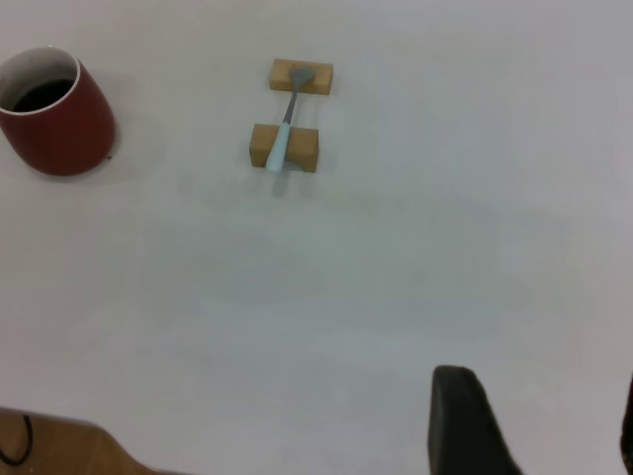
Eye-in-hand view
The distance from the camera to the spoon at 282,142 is 20.9 inches.
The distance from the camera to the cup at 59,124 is 19.6 inches.
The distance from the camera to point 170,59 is 25.0 inches.
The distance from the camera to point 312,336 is 19.0 inches.
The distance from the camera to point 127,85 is 24.3 inches.
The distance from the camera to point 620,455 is 17.0 inches.
